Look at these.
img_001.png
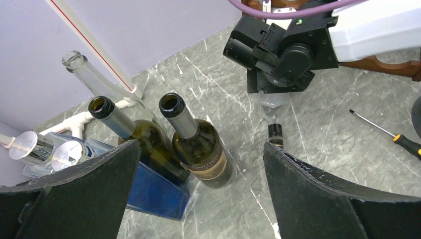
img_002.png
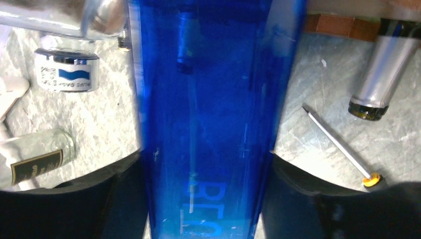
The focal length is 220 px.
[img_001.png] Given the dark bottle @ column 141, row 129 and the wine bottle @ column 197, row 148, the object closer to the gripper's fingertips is the wine bottle.
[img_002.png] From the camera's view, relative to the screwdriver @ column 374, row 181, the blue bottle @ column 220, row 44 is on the left.
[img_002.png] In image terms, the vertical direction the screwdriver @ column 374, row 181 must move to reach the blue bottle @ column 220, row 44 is up.
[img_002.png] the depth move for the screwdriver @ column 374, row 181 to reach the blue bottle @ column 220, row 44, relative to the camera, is closer
